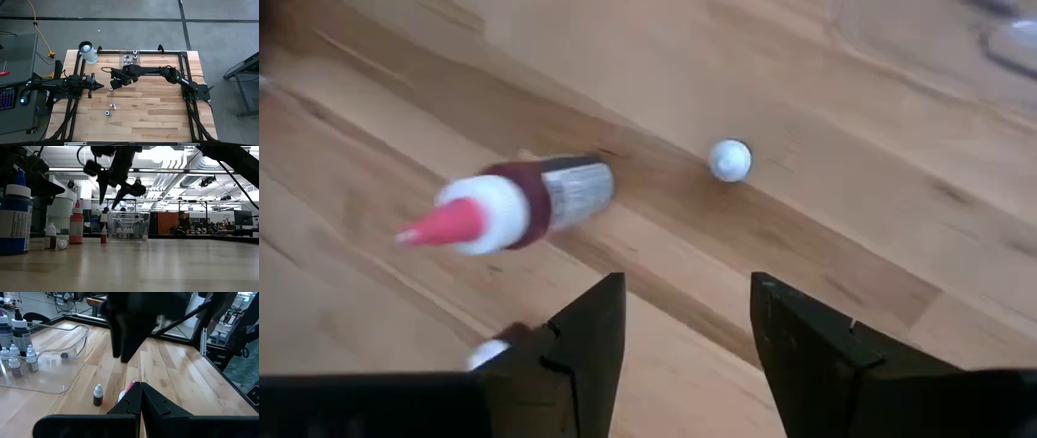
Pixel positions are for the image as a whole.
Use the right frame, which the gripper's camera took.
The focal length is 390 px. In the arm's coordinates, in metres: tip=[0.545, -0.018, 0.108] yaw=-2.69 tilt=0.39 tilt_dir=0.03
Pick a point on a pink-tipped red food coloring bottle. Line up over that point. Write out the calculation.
Pink-tipped red food coloring bottle: at (508, 206)
Going straight down, the gripper lands at: (742, 217)
Offset right in the image ≈ -0.067 m
Offset up in the image ≈ 0.017 m
Image right, in the arm's axes = (cos(yaw), sin(yaw)) = (cos(-2.69), sin(-2.69)) = (-0.900, -0.436)
Image up, in the arm's axes = (-sin(yaw), cos(yaw)) = (0.436, -0.900)
Move = offset right × image right + offset up × image up = -0.067 × (-0.900, -0.436) + 0.017 × (0.436, -0.900) = (0.068, 0.014) m
Target = tip + move = (0.545, -0.018) + (0.068, 0.014) = (0.613, -0.004) m
Distance to move = √(0.068² + 0.014²) = 0.069 m
Lined up to begin with (within 0.02 m)? 0.069 ≥ 0.02, so no
